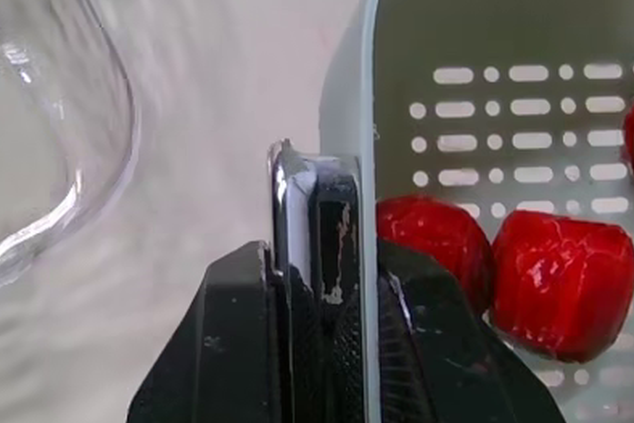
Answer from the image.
Q: Looking at the picture, what's the actual width of the red cherry seen at column 565, row 271?
A: 2.5 cm
Q: Depth of the red cherry seen at column 565, row 271 from the viewer?
A: 11.6 cm
